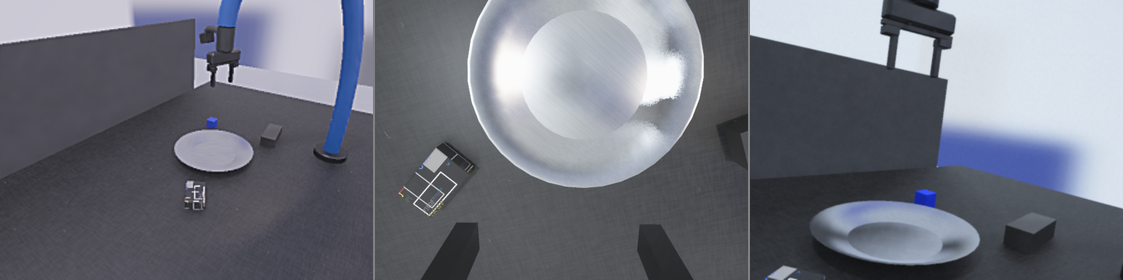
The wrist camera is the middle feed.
Prompt: Please report the distance between the lens and the plate at pixel 584,85.
Response: 30.9 centimetres

Prompt: Please report the distance between the lens and the box at pixel 436,180.
Response: 32.1 centimetres

Prompt: Please report the distance between the lens and the point at 399,56.
Response: 30.7 centimetres

Prompt: Please report the distance between the lens and the point at 649,156.
Response: 31.2 centimetres

Prompt: Please report the distance between the lens and the point at 579,132.
Response: 32.3 centimetres

Prompt: Please report the distance between the lens and the point at 746,47.
Response: 30.1 centimetres

Prompt: I want to know how far the plate at pixel 584,85 is from the box at pixel 436,180.
Response: 19.2 centimetres

Prompt: distance the point at 506,258 and the point at 399,56
Response: 26.8 centimetres

